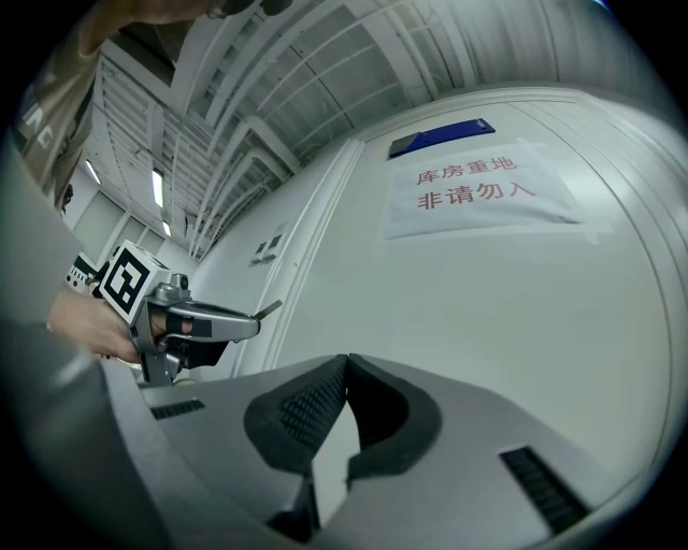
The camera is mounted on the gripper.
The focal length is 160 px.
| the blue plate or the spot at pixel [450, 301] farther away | blue plate |
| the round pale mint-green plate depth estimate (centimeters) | not in this picture |
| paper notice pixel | [478, 192] |
